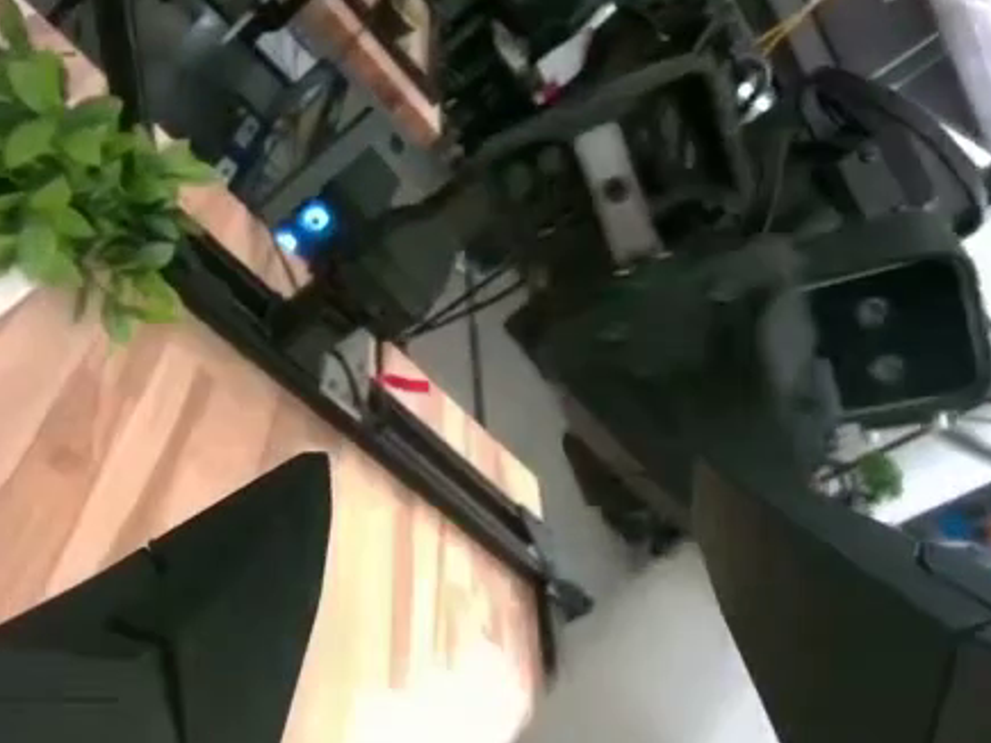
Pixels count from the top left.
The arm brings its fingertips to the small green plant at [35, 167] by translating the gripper 19 cm left, 2 cm up and 23 cm forward.
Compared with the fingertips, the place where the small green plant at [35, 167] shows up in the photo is higher.
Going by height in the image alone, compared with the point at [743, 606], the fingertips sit higher.
